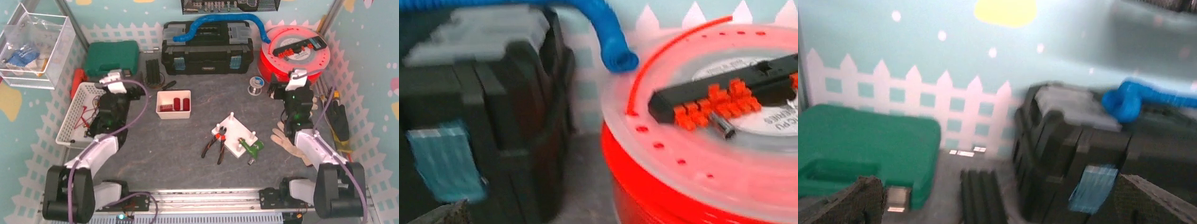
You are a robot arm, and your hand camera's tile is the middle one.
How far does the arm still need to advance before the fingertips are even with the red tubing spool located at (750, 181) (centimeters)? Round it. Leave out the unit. 12
